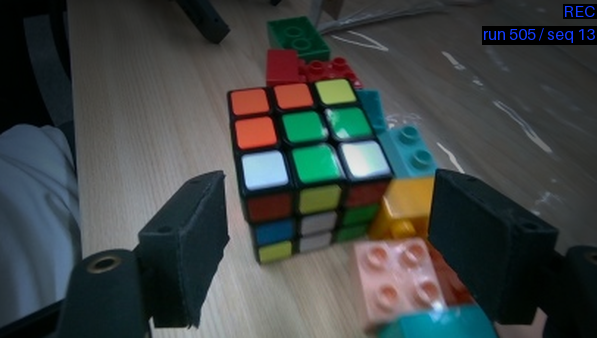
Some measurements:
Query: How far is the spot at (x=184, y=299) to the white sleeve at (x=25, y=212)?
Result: 18.2 centimeters.
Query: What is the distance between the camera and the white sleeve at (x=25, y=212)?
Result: 18.7 centimeters.
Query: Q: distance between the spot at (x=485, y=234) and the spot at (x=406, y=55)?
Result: 21.3 centimeters.
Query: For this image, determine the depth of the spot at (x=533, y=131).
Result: 20.9 centimeters.
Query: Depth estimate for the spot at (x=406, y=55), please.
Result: 25.4 centimeters.
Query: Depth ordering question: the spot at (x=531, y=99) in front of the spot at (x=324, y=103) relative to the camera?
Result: No.
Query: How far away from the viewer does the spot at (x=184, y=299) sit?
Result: 6.6 centimeters.
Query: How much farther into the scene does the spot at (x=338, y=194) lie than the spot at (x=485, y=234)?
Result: 4.5 centimeters.
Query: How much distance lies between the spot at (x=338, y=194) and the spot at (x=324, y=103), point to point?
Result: 4.0 centimeters.
